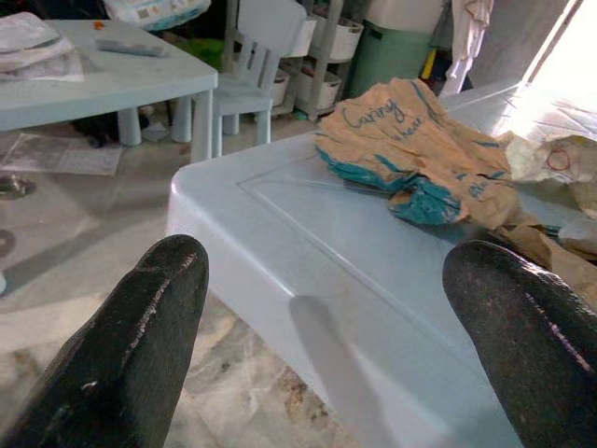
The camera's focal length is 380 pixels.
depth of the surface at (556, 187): 30.8 centimetres
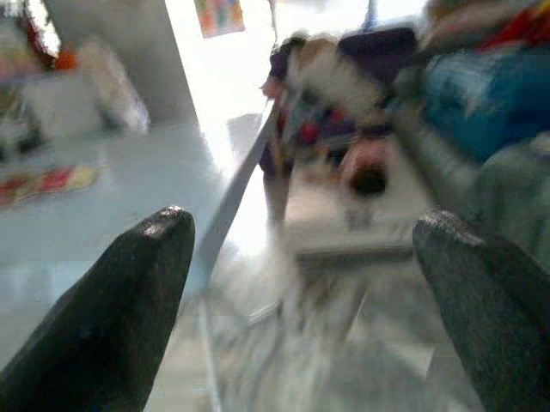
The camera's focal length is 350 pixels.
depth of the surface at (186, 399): 97.0 centimetres
